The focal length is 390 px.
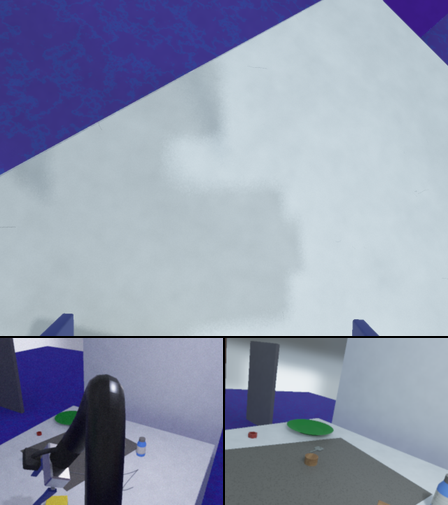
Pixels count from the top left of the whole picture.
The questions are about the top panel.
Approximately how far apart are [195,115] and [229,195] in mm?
73

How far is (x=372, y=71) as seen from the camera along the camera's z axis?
42.9 centimetres

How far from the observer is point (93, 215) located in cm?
25.7

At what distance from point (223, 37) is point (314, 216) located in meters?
1.060

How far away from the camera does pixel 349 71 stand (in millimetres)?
415

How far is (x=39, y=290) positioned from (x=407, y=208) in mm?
309

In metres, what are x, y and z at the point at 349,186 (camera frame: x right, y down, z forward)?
(0.111, 0.016, 0.348)

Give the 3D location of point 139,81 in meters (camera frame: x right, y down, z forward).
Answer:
(-0.235, -0.241, 1.081)

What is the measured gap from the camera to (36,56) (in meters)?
0.999

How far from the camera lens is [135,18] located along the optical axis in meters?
1.172

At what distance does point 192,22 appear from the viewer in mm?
1249

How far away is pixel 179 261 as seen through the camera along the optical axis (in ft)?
0.870

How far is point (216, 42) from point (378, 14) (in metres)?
0.826

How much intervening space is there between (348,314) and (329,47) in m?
0.270

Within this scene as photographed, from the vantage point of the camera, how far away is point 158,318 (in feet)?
0.804

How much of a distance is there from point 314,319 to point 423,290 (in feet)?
0.366

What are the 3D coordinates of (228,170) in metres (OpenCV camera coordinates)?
(0.003, 0.002, 0.310)

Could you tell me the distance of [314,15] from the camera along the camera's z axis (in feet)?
1.426
